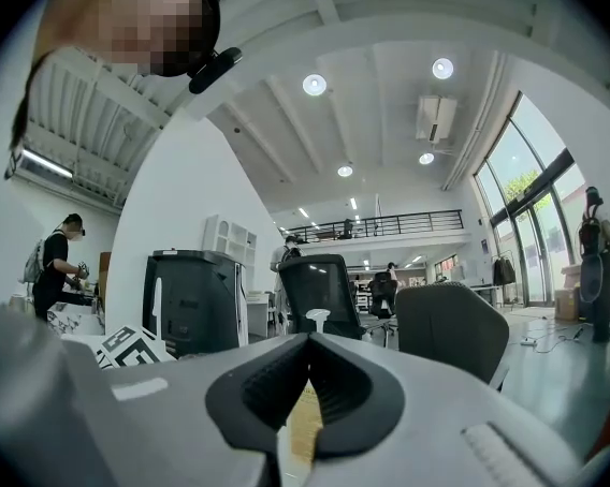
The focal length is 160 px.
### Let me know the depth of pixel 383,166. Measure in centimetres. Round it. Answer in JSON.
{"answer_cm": 621}

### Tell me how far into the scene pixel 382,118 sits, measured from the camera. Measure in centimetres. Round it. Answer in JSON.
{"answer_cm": 413}

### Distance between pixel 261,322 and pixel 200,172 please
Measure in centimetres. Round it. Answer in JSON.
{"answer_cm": 260}

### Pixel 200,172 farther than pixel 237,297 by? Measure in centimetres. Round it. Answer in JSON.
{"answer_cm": 109}

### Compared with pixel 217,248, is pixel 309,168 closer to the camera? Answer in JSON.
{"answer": false}

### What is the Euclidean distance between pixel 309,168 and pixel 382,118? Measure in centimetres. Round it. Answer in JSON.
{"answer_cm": 349}

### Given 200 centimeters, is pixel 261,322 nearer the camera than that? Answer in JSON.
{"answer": false}

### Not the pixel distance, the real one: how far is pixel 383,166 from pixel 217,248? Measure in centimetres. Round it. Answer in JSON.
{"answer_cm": 697}

